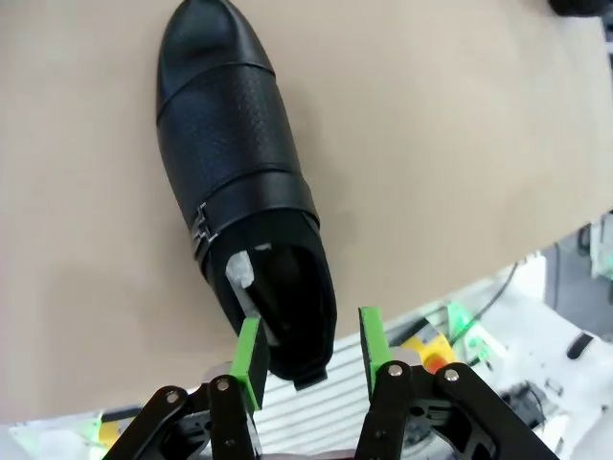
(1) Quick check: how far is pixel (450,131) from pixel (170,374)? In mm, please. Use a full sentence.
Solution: The 3D distance between pixel (450,131) and pixel (170,374) comes to 346 millimeters.
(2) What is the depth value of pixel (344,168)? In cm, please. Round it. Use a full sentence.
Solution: From the viewpoint of this photo, pixel (344,168) is 28 centimeters away.
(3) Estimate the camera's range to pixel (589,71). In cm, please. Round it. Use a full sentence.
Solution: From the viewpoint of this photo, pixel (589,71) is 32 centimeters away.
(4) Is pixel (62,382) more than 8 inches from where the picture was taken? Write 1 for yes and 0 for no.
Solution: 1
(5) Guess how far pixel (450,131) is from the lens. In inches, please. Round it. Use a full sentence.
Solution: From the viewpoint of this photo, pixel (450,131) is 12 inches away.
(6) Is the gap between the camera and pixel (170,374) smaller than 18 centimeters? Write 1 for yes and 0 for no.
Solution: 0
